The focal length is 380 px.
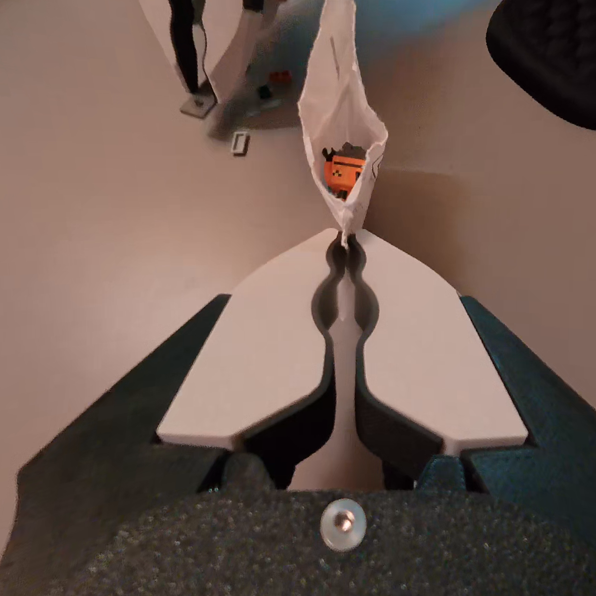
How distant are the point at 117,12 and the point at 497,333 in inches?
14.46

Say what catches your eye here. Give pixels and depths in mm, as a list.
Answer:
- white paper bag [338, 101]: 128 mm

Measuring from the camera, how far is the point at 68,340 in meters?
0.212

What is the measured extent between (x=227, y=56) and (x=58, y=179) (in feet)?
0.430

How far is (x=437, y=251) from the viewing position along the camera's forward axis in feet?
0.607

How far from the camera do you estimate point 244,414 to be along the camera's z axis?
7.1cm

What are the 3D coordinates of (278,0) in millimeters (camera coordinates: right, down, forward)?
(-10, -169, 205)

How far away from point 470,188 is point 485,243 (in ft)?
0.112

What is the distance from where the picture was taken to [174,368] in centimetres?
8.1

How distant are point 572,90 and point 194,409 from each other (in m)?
0.242

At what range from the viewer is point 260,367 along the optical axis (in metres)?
0.079

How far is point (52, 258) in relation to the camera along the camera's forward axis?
0.231 m

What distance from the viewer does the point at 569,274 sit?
0.548ft

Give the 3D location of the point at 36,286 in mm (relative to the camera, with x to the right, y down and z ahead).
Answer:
(-136, -8, 227)

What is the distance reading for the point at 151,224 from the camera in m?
0.226
